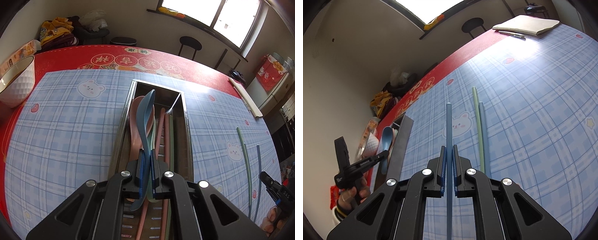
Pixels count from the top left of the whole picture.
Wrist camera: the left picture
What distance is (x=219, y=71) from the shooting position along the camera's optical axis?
4.002 ft

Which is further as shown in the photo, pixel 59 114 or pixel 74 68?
pixel 74 68

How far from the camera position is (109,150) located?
0.498 ft

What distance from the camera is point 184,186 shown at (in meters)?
0.063

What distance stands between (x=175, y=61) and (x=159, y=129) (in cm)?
32.9

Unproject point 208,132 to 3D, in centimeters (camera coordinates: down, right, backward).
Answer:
(2.1, 13.2, -21.4)

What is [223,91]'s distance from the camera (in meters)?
0.356

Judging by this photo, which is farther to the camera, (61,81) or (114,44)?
(114,44)

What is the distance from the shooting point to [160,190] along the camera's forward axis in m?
0.065

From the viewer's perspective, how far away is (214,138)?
21.0 centimetres

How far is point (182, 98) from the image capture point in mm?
191

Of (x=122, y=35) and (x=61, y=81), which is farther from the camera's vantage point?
(x=122, y=35)

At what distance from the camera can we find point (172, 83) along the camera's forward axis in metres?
0.280

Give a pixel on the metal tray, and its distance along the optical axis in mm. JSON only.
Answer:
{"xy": [186, 118], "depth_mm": 165}

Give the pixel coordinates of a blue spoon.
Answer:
[145,118]

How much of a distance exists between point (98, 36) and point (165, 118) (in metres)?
0.866

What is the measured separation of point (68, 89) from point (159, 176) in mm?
241

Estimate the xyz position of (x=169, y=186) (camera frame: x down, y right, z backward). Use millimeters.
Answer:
(44, 16, -69)

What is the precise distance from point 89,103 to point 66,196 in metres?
0.162
